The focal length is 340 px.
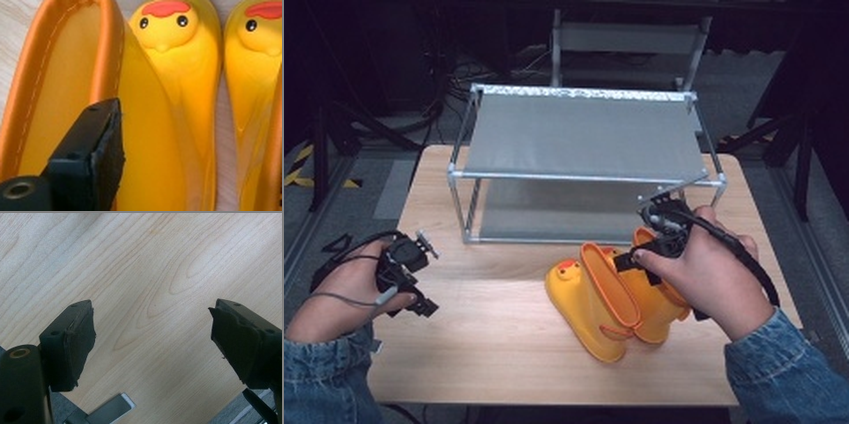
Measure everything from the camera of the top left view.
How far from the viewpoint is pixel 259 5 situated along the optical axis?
0.809 feet

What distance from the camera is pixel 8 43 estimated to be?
0.352 meters

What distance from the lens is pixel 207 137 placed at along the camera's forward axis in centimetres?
26.0

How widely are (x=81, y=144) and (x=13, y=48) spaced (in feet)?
0.983

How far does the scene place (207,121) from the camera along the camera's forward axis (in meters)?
0.261

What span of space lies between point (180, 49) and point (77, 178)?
199mm

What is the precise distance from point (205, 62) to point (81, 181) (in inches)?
7.96

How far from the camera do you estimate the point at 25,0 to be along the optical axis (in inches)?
13.90

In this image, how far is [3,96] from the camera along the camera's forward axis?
0.345m

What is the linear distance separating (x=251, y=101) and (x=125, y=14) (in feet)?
0.474

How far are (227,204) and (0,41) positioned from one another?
0.873ft

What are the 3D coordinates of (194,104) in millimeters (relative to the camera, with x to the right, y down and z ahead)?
(41, -1, 259)

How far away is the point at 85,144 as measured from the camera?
0.078 meters

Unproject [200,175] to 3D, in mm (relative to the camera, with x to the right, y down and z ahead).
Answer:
(44, 51, 248)

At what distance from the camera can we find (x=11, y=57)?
0.348 meters

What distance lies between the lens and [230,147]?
0.897 feet

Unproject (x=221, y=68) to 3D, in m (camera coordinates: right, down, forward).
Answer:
(0.065, -0.030, 0.272)

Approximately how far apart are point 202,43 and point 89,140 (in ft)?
0.639
